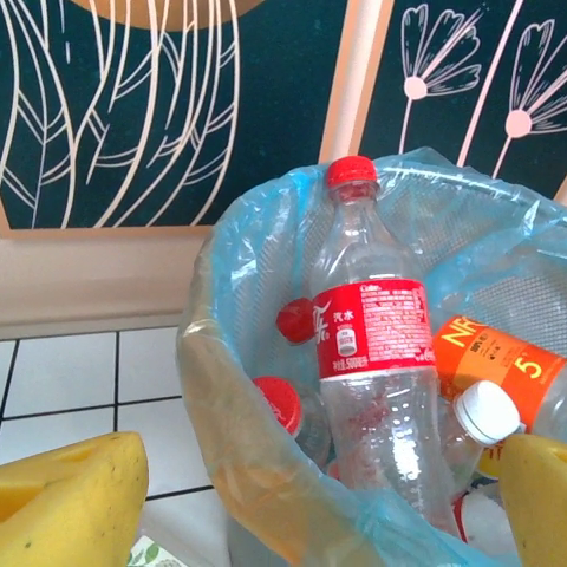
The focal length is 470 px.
- Measuring how far the orange-labelled bottle at [496, 366] is from the tall red-capped cola bottle at [369, 354], with the tape's end hooked on the orange-labelled bottle at [496, 366], which way does the tape run across the photo: right or left?
(a) right (b) left
- b
- Which side of the frame should the arm head for if it wants to avoid the tall red-capped cola bottle at [369, 354]: left or right?
(a) left (b) right
- a
- For the slowest grab of the orange-labelled bottle at [496, 366], should the gripper parked at the left or right edge of the picture be used?
(a) right (b) left
- b
